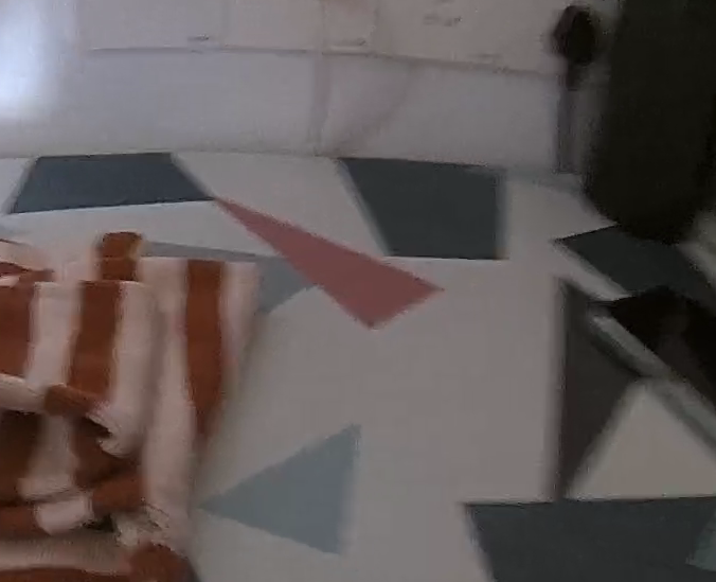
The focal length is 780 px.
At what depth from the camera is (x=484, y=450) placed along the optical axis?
281mm

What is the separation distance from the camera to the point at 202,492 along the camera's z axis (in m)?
0.244

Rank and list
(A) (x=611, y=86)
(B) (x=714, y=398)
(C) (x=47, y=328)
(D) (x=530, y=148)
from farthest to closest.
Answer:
(D) (x=530, y=148) → (A) (x=611, y=86) → (B) (x=714, y=398) → (C) (x=47, y=328)

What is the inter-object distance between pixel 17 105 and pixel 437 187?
24.9cm

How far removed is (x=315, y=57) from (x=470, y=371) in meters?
0.228

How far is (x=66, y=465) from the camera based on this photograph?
220 millimetres

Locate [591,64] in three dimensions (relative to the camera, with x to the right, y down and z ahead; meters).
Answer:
(0.154, -0.147, 0.484)

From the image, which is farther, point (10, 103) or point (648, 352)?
point (10, 103)

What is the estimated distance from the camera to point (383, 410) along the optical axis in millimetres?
290

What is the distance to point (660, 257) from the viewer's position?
0.440 meters

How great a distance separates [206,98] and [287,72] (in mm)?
50

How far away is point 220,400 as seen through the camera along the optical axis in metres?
0.269

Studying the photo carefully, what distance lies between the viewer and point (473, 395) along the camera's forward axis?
306 mm

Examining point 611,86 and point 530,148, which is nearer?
point 611,86

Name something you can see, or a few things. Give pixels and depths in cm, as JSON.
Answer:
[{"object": "black bottle", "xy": [682, 38], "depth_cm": 40.0}]

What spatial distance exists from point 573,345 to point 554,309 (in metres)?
0.027

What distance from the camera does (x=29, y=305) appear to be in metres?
0.271

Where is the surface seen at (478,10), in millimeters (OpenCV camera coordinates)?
(79, -170, 462)
